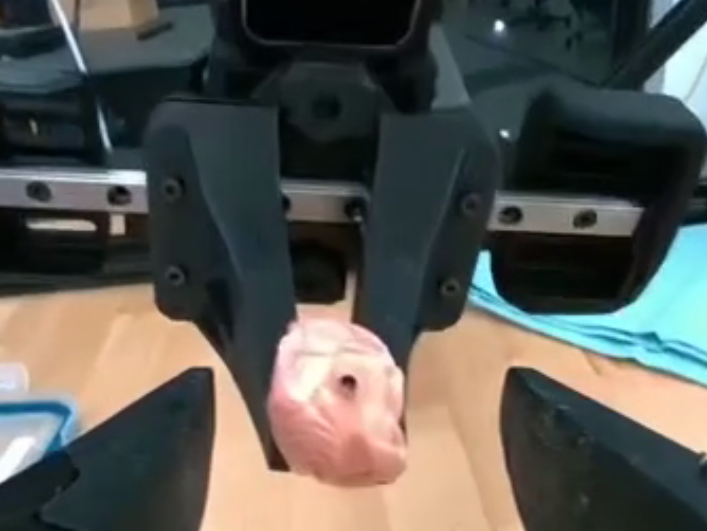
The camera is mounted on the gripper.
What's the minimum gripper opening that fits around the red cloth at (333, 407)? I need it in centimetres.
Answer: 2.1 centimetres
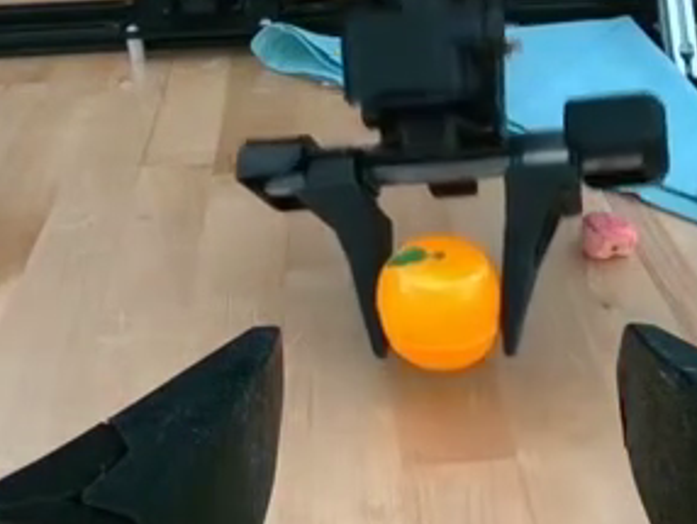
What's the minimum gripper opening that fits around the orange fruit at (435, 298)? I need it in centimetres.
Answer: 4.9 centimetres
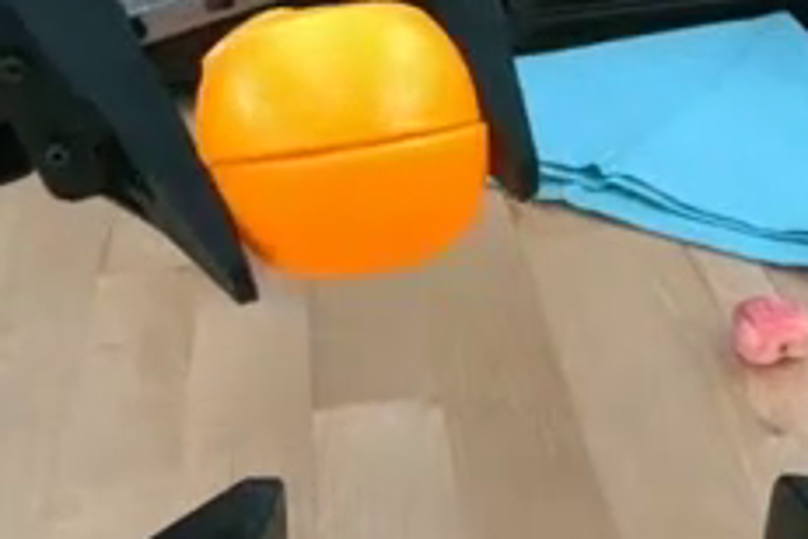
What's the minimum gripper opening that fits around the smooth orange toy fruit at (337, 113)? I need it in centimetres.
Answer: 5.0 centimetres
